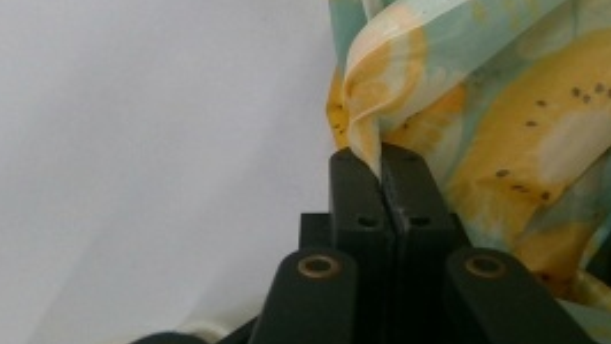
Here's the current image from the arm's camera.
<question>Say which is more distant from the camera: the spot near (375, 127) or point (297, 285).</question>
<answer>The spot near (375, 127)</answer>
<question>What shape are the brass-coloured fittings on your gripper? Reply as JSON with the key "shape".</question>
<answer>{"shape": "round"}</answer>
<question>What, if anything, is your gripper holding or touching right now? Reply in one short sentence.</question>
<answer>The gripper is pinching a fold of thin, fruit-patterned fabric between its fingers.</answer>
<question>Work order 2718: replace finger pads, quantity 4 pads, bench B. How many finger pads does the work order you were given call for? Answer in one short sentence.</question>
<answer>The work order calls for 4 pads.</answer>
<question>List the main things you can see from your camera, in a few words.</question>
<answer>Black gripper, patterned fabric, pale surface</answer>
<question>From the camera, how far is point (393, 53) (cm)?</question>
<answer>9.2 centimetres</answer>
